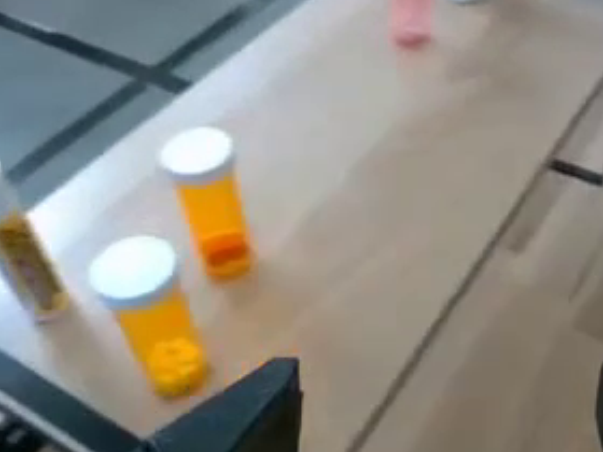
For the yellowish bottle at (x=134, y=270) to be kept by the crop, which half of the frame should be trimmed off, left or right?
right

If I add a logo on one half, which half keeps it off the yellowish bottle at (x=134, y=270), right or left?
right

